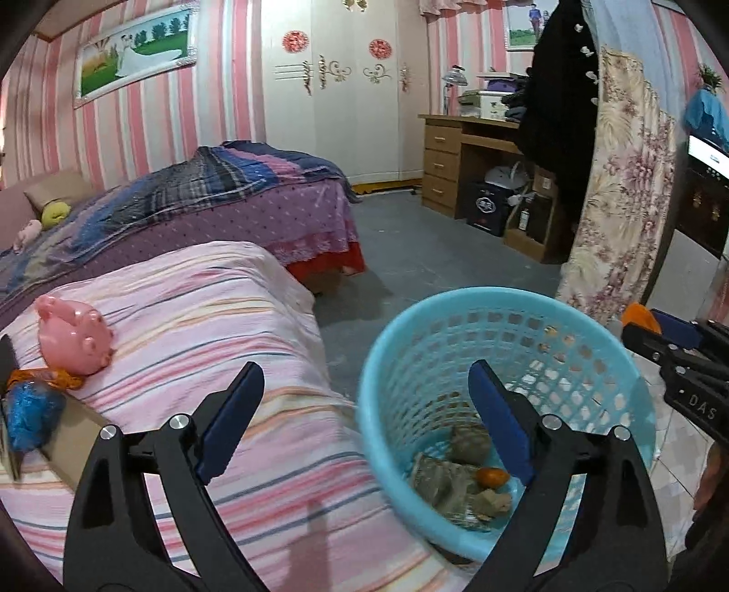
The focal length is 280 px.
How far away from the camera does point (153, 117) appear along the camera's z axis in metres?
1.65

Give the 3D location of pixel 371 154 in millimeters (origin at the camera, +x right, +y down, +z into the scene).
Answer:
(59, -1198, 2302)

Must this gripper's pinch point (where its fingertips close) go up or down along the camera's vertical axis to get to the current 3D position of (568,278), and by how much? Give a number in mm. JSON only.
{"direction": "up", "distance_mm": 65}

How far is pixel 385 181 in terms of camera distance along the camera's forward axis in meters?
2.50

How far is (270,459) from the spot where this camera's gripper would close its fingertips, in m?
0.09

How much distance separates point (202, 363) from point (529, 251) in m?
1.66

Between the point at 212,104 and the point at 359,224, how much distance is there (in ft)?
6.14

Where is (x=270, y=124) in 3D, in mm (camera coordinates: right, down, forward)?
(-708, -1249, 1785)

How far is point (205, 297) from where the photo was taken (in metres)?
0.27

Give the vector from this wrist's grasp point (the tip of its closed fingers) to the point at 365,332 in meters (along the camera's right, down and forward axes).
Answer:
(0.003, 0.113, 0.831)

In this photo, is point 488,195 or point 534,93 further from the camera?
point 488,195

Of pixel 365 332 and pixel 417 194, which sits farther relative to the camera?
pixel 417 194

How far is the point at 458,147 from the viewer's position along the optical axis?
163.1 centimetres

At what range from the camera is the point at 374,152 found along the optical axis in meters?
2.31

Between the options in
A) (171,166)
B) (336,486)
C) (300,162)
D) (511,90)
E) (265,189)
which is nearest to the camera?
(336,486)

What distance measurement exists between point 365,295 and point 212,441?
1.09 metres

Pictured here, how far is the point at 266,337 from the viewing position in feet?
0.75

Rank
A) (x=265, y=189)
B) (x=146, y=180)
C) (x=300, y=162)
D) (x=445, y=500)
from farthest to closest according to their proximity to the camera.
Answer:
(x=146, y=180)
(x=300, y=162)
(x=265, y=189)
(x=445, y=500)

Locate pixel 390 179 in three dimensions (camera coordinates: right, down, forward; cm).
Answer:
(24.7, -103.8, 251.6)

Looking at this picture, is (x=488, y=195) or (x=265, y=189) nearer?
(x=265, y=189)

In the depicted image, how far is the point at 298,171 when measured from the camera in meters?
0.82

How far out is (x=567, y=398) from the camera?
238 millimetres

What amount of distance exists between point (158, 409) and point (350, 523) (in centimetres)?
15.4

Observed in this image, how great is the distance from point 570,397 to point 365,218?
71.30 inches

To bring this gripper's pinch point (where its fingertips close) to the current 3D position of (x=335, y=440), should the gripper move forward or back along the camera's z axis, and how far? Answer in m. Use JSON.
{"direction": "forward", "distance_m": 0.027}

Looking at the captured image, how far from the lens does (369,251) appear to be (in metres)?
1.50

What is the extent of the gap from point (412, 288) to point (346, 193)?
1.621ft
